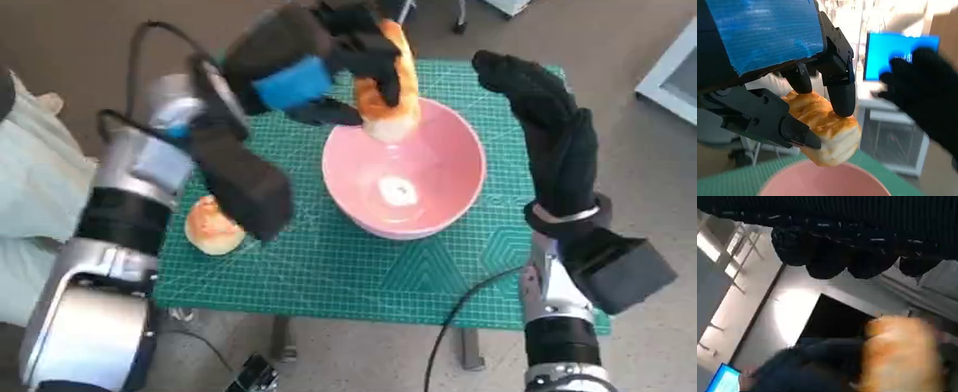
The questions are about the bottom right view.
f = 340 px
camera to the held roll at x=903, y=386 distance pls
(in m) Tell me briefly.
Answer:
Maybe 0.170 m.
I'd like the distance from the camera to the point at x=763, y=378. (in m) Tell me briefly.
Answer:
Approximately 0.197 m.
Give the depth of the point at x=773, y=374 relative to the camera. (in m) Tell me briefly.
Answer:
Approximately 0.197 m.
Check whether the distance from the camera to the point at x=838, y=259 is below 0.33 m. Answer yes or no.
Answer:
Yes
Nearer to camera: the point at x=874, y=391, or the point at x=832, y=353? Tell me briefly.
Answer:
The point at x=874, y=391 is closest.
